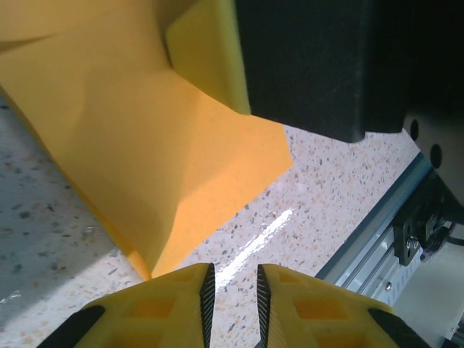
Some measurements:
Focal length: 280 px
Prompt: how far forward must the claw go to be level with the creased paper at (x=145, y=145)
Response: 3.0 centimeters

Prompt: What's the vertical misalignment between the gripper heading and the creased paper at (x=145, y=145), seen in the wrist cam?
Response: up 3.5 centimeters

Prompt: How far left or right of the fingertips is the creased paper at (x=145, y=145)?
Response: left 3.4 centimeters

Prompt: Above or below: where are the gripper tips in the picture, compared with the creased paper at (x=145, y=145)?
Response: below

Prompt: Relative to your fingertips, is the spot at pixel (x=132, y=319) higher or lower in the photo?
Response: lower

